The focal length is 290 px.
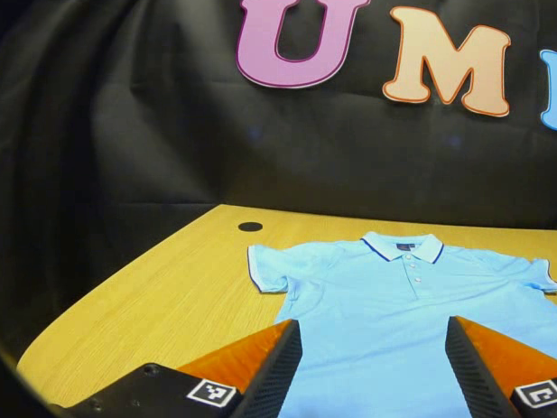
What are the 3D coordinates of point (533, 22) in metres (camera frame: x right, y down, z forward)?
(0.582, -0.575, 0.365)

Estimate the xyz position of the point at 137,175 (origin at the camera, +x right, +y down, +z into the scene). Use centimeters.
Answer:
(-38.0, -9.2, 69.3)

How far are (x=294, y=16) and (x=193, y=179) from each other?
497mm

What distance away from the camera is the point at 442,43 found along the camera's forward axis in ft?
1.561

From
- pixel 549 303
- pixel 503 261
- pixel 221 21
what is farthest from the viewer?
pixel 221 21

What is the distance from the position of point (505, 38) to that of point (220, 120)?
736 millimetres

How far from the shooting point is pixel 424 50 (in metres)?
0.494

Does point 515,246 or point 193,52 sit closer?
point 515,246

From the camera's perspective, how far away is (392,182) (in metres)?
0.614

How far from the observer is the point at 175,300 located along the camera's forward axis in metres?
0.329

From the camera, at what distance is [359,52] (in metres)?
0.536

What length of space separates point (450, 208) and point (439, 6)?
582mm

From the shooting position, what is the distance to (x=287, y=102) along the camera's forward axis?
61.0cm

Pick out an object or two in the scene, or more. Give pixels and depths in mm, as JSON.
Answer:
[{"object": "flat shirt", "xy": [388, 342], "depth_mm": 242}]

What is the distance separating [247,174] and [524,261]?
629 mm

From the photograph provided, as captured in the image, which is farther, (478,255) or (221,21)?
(221,21)

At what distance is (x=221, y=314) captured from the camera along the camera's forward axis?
30.6 cm

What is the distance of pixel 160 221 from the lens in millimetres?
721
